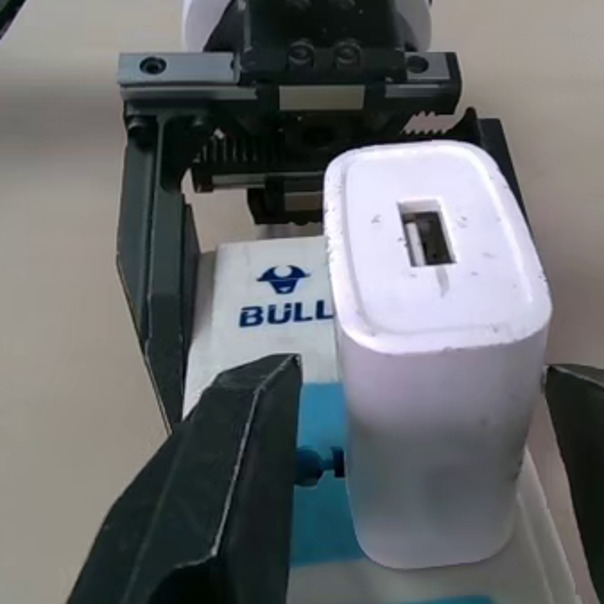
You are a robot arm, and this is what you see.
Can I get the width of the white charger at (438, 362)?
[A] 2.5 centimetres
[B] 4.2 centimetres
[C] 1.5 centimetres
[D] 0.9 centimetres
[A] 2.5 centimetres
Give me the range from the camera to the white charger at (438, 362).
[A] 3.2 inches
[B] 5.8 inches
[A] 3.2 inches
